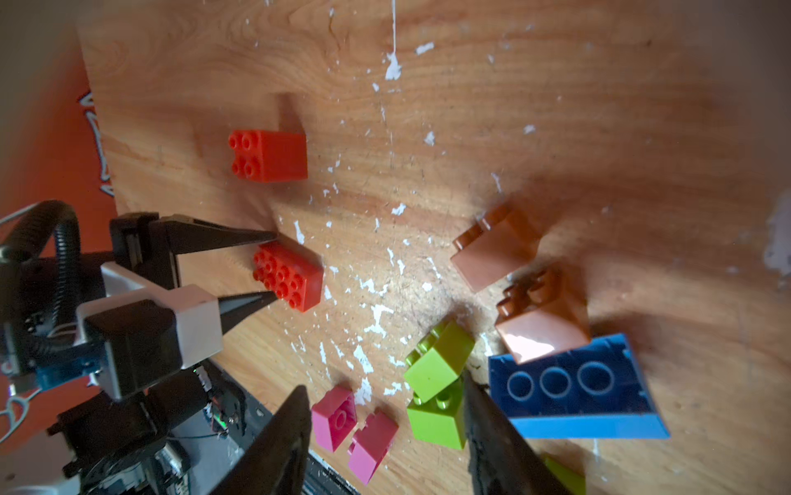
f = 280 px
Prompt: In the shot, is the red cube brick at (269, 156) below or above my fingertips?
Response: Above.

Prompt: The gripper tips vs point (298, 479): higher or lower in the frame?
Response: Higher.

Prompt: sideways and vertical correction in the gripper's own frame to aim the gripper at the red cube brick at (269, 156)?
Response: 0.081 metres left, then 0.052 metres up.

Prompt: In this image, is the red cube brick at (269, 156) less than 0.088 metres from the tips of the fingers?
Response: Nope.

